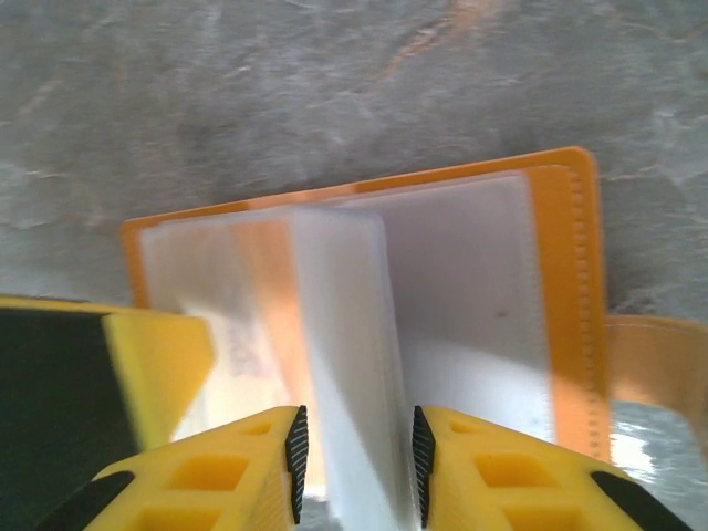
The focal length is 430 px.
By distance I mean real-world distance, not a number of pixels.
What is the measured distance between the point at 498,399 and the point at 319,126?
0.093m

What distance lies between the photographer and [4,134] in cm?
18.2

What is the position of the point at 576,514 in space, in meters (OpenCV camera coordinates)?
(0.028, 0.033, 0.055)

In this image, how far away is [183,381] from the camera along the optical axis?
4.50 inches

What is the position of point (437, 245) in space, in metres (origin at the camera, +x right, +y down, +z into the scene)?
(0.021, -0.005, 0.116)

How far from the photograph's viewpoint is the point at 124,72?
0.499 ft

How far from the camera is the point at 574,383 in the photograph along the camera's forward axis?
10.9cm

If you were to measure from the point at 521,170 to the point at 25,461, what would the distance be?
0.124 m

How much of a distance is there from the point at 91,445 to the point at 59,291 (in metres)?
0.126

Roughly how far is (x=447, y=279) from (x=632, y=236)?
4.6 centimetres

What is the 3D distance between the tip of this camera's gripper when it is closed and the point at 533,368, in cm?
5.0

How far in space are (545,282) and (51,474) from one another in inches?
4.61

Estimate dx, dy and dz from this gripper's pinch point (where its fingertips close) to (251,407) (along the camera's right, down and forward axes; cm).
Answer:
(-3.7, 1.4, 5.3)

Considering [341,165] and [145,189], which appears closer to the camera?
[341,165]

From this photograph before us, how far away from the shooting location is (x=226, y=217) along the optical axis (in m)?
0.142

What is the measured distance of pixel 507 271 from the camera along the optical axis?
0.111 metres

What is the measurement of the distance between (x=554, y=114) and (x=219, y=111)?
10.1 cm

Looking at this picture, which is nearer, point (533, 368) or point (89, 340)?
point (89, 340)

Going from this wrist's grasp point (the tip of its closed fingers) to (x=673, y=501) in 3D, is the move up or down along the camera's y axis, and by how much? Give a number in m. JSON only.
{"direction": "down", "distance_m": 0.028}

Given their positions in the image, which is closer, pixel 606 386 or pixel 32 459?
pixel 32 459

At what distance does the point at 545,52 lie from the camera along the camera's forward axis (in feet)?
0.342

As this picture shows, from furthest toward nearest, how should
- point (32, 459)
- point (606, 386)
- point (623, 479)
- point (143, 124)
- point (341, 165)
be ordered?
point (143, 124), point (341, 165), point (606, 386), point (32, 459), point (623, 479)

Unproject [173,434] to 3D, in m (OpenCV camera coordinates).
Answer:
(-0.046, 0.043, 0.106)

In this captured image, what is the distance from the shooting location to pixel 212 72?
0.139 m

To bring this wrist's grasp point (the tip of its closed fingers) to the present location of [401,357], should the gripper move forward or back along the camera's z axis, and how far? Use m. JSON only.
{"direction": "forward", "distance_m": 0.030}

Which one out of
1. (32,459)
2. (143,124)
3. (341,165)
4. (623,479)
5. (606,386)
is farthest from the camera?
(143,124)

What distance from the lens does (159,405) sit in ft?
0.339
